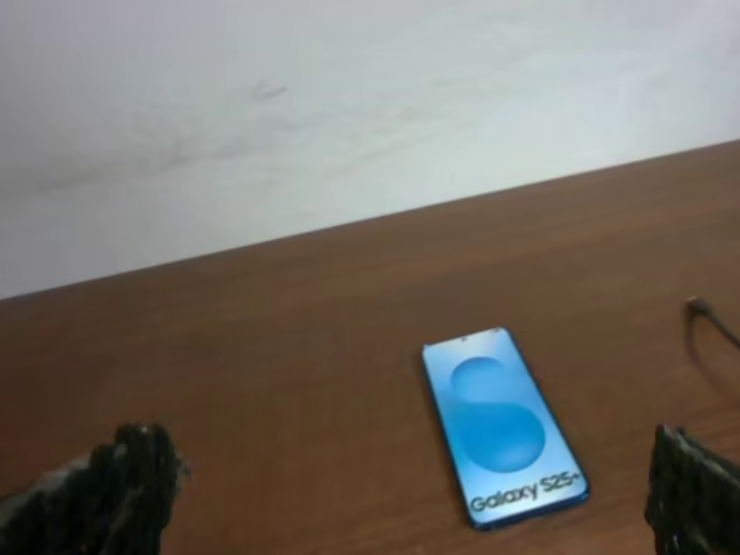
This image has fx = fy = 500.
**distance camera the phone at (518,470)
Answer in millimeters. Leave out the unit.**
314

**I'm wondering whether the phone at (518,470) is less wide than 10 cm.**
Yes.

